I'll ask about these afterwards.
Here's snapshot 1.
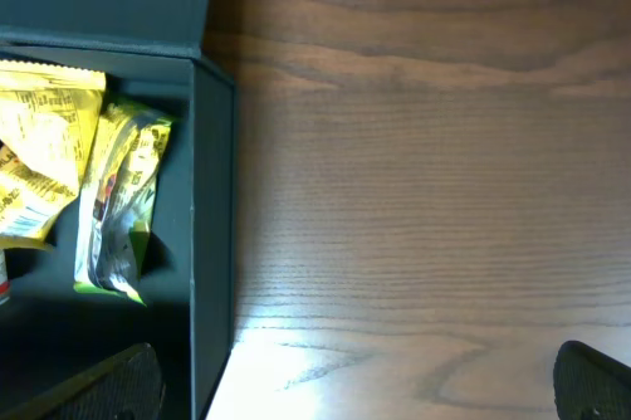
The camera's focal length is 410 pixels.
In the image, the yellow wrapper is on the left.
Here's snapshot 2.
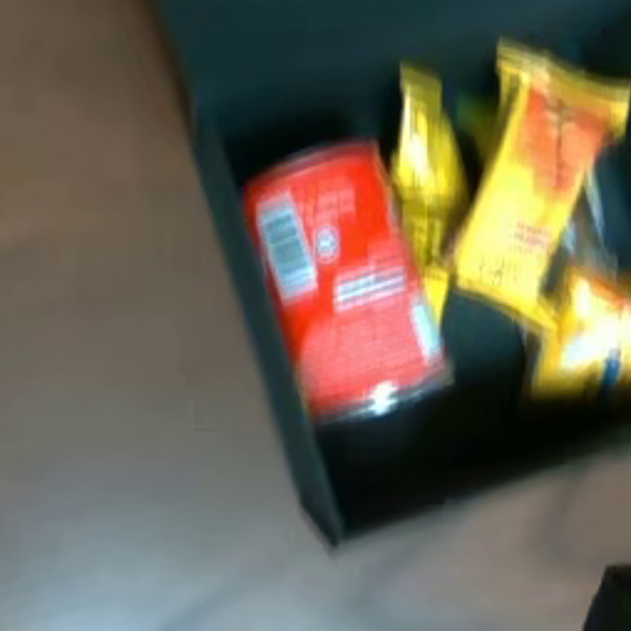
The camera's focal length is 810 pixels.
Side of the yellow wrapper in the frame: right.
